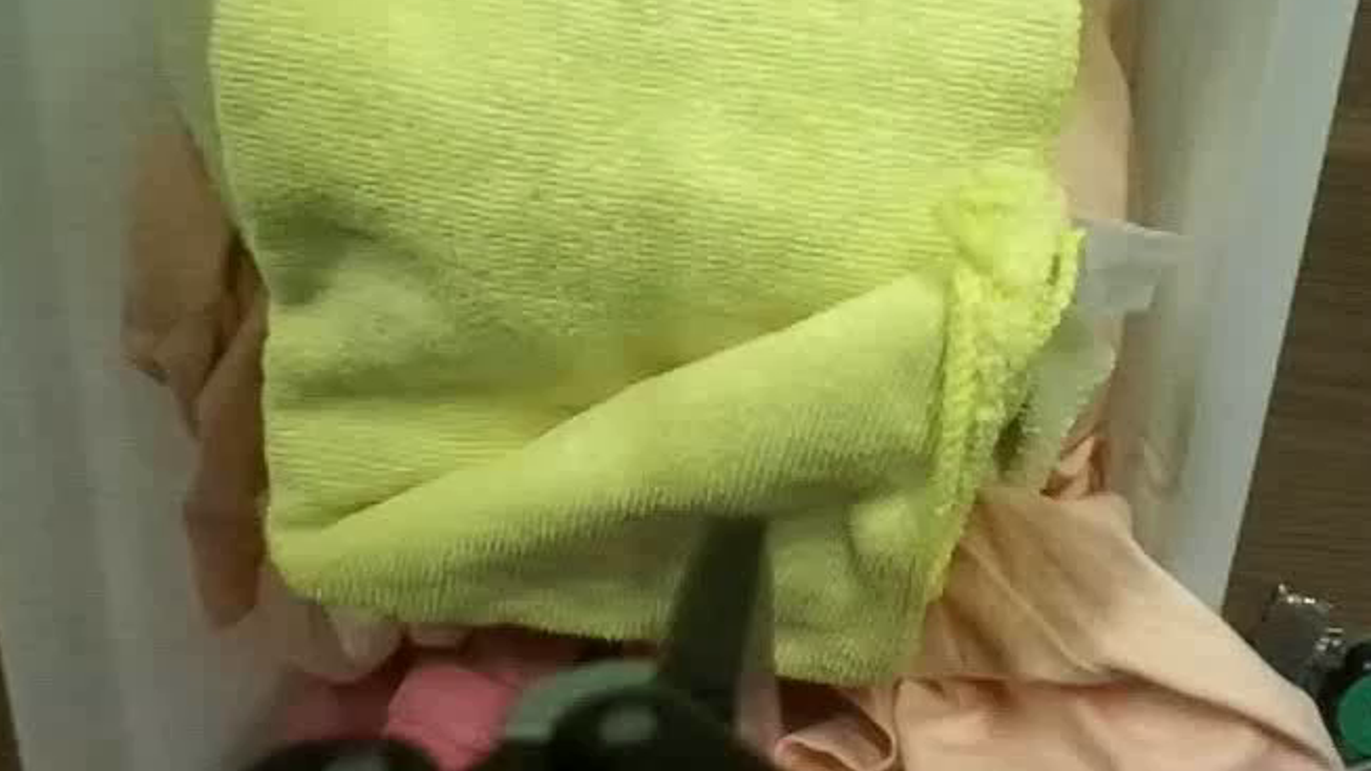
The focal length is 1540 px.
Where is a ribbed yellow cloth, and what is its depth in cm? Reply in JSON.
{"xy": [645, 13], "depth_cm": 28.8}
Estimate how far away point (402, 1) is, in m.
0.289
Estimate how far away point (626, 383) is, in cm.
31.5
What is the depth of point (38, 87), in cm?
31.6
